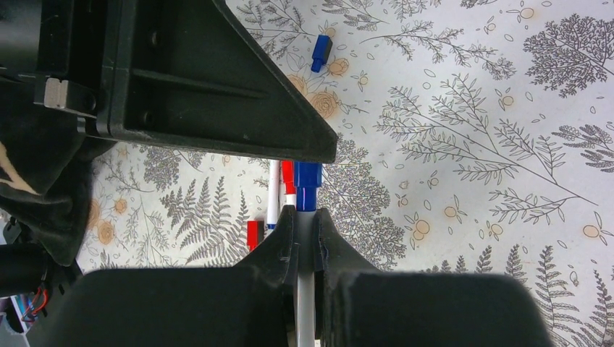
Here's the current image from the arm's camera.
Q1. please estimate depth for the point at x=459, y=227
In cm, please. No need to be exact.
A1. Approximately 24 centimeters.

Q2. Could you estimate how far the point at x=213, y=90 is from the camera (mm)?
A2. Approximately 119 millimeters.

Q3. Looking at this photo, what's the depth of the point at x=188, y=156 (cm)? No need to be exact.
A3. Approximately 35 centimeters.

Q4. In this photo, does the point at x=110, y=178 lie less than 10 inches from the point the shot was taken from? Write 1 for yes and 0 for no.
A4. 0

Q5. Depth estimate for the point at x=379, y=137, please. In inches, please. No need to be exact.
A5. Approximately 11 inches.

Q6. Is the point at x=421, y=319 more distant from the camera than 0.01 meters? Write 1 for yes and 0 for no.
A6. 1

